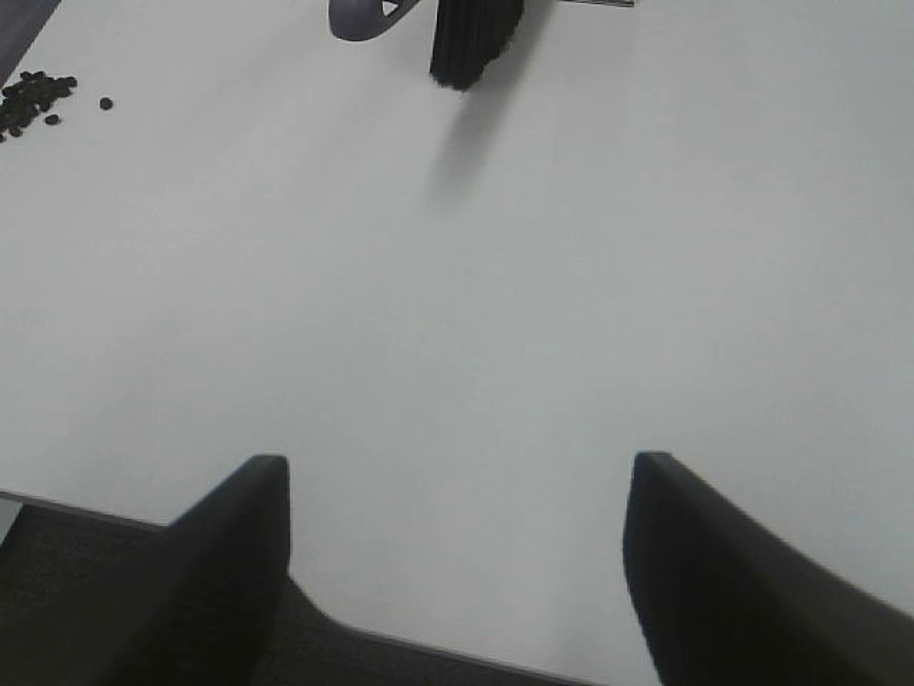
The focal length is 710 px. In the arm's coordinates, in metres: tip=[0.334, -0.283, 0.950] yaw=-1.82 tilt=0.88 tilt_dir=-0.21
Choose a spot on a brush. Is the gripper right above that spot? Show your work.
Brush: at (464, 36)
Spot straight below the gripper: (470, 642)
Error right in the picture ≈ 0.002 m
Error up in the picture ≈ 0.380 m
Picture right, in the arm's axes = (cos(yaw), sin(yaw)) = (cos(-1.82), sin(-1.82)) = (-0.247, -0.969)
Picture up, in the arm's axes = (-sin(yaw), cos(yaw)) = (0.969, -0.247)
Move = error right * picture right + error up * picture up = 0.002 * (-0.247, -0.969) + 0.380 * (0.969, -0.247) = (0.368, -0.096) m
New position = tip + move = (0.334, -0.283) + (0.368, -0.096) = (0.702, -0.379) m
Length of the move = sqrt(0.368^2 + (-0.096)^2) = 0.380 m
Lined up (within 0.02 m)? 0.380 >= 0.02, so no
